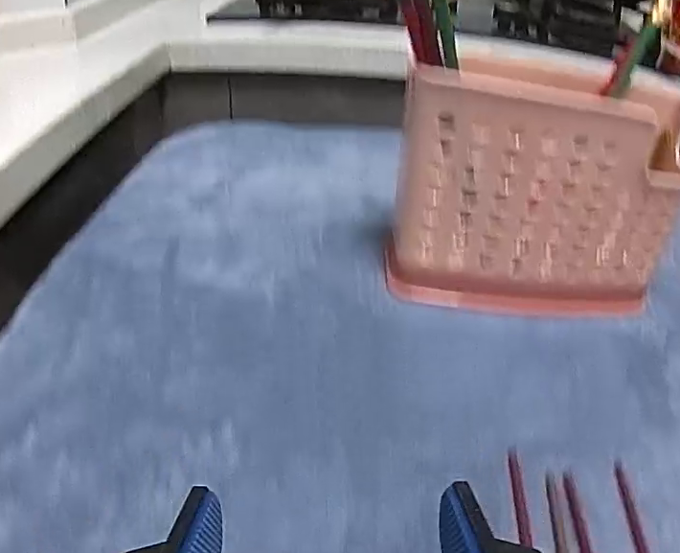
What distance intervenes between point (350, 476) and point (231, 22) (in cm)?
69.6

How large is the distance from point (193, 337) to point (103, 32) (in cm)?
63.0

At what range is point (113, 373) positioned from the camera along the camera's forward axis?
303mm

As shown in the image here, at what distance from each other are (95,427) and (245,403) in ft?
0.259

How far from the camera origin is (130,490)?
0.802ft

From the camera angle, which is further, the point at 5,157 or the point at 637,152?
the point at 5,157

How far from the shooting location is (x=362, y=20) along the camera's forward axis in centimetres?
76.8

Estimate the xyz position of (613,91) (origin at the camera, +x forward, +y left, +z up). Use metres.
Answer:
(0.329, -0.170, 0.119)

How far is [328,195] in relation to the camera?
1.543 ft

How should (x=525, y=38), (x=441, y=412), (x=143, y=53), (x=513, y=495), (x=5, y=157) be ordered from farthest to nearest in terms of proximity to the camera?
1. (x=525, y=38)
2. (x=143, y=53)
3. (x=5, y=157)
4. (x=441, y=412)
5. (x=513, y=495)

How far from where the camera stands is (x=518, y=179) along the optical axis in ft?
1.037

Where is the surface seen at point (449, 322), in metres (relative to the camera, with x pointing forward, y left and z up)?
(0.355, -0.067, -0.027)

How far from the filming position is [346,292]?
371mm

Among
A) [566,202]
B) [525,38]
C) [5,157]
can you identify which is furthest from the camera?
[525,38]

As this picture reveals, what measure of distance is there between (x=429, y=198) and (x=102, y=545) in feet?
0.815

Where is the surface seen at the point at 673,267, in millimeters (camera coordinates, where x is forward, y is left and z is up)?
(429, -273, 14)

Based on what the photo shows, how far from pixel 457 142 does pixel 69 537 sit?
0.275m

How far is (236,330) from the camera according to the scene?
33.7cm

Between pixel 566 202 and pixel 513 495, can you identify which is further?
pixel 566 202

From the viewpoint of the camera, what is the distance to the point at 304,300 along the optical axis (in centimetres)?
36.1

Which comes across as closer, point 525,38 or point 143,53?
point 143,53

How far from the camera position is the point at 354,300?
36.4cm

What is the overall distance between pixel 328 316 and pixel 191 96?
509 millimetres
